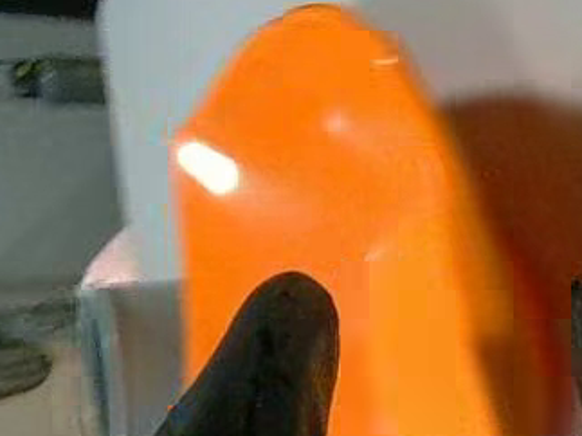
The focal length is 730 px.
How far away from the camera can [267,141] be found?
0.807ft

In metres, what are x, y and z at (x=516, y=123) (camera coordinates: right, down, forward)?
(0.054, -0.022, 0.170)

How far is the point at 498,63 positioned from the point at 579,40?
0.028 meters

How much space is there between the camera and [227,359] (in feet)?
0.261

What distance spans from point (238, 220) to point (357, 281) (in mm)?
51

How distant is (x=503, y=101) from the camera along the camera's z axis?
0.174 m

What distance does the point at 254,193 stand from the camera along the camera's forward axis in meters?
0.259

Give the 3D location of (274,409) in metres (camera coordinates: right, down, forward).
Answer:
(-0.001, 0.019, 0.073)

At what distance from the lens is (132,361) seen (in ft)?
1.077

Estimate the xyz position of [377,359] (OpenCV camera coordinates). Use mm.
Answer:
(28, 46, 235)

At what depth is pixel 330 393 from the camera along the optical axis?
0.297ft

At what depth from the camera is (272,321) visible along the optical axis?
0.282 ft

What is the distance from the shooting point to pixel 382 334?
0.232 metres

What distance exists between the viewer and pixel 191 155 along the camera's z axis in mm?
273
